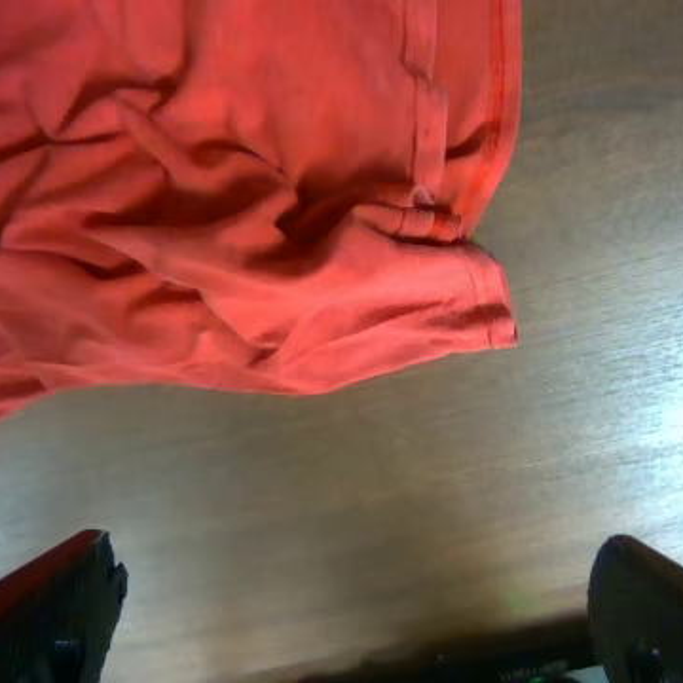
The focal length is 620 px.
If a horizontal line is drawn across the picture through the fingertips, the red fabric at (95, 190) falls above it.
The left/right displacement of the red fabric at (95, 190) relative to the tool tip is 12.9 cm left.
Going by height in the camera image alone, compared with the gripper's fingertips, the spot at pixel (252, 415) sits higher.
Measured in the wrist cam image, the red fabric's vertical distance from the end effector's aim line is 1.2 cm up.
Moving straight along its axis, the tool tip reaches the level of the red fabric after 23.4 cm.
